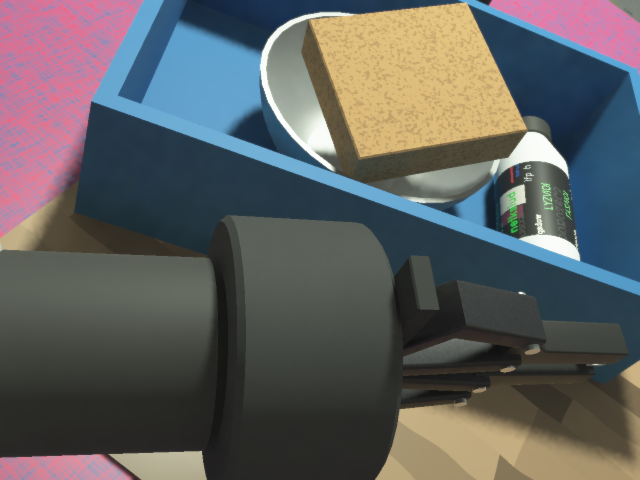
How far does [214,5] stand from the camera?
0.474 metres

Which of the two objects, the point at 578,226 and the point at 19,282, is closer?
the point at 19,282

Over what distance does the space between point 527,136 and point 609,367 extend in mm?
150

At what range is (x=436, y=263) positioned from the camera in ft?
1.132

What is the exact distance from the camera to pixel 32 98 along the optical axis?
1.263ft

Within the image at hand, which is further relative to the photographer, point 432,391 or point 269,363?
point 432,391

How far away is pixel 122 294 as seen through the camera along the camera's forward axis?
18.3 centimetres

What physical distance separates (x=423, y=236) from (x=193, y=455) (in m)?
0.139

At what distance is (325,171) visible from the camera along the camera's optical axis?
0.318 metres

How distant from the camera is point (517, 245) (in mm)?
334

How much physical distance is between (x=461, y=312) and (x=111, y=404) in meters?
0.093

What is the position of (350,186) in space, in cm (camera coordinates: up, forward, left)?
(2.4, 31.8, -1.3)

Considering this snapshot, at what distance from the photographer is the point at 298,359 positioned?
17.6cm

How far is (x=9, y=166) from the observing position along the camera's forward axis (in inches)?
13.97

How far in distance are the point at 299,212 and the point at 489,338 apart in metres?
0.146

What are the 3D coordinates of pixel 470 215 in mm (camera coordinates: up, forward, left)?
(15, 446, -93)

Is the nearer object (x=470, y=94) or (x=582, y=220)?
(x=470, y=94)

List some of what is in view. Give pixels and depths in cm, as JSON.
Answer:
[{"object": "box", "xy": [410, 91], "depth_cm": 35.8}]
